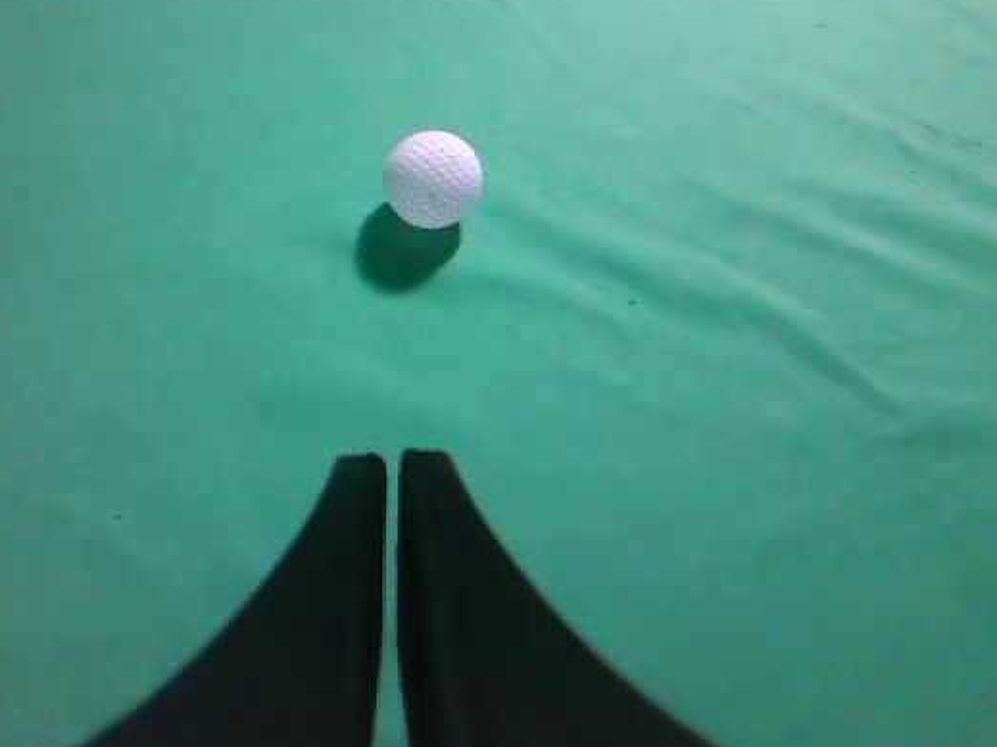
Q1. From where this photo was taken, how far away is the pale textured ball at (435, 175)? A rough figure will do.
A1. 14 in

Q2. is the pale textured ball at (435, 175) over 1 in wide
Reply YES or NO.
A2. YES

